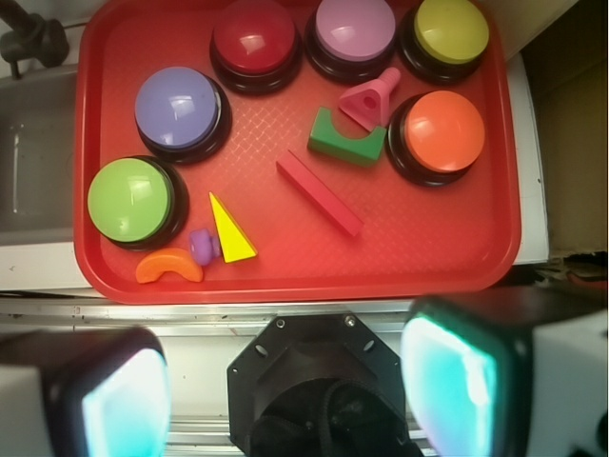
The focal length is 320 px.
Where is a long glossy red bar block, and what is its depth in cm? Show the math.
Position in the image: (318, 193)
Endpoints: (280, 158), (359, 233)
Span in the image = √((359 - 280)² + (233 - 158)²) = 109 px
Physical span ≈ 9.0 cm
Depth = focal length · physical span / span in the image = 320 · 9.0 / 109 = 26.4 cm
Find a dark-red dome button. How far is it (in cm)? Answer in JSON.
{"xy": [253, 37], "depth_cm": 25.8}
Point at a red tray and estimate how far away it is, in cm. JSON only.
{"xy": [458, 251], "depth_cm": 28.6}
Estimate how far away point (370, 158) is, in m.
0.261
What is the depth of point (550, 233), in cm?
29.2
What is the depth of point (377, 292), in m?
0.272
